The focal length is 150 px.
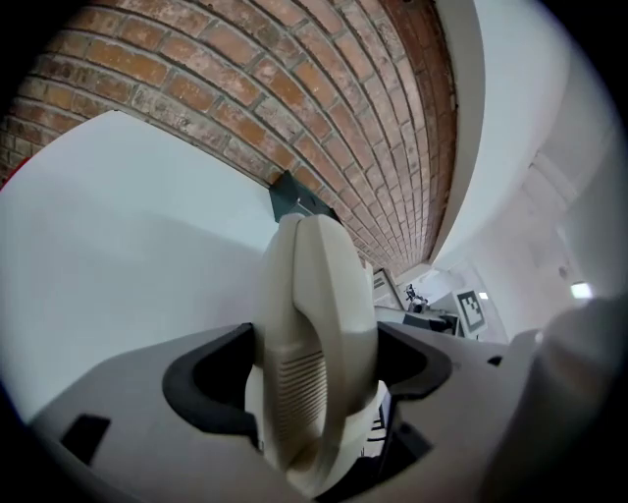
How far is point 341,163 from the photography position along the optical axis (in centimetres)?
40.9

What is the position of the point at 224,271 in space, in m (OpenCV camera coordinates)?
(-0.120, 0.025, 0.182)

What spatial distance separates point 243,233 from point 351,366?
0.249 meters

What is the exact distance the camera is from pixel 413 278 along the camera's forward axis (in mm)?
2465

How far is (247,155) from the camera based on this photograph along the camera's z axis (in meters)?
0.307

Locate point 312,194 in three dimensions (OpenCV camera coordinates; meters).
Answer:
(-0.003, -0.191, 0.463)

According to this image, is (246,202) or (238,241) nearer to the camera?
(238,241)

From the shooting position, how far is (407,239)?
3.704 feet

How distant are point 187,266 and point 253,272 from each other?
0.097 metres

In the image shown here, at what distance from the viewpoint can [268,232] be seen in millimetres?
301

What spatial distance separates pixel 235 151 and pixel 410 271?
3.058m

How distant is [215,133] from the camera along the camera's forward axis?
0.235 meters

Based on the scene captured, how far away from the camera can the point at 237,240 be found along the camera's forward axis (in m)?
0.229

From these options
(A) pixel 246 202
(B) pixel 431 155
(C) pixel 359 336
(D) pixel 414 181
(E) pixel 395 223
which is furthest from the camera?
(E) pixel 395 223

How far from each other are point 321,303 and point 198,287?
0.150 metres

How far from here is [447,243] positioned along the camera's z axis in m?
1.277

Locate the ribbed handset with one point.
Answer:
(316, 335)

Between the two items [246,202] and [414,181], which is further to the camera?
[414,181]
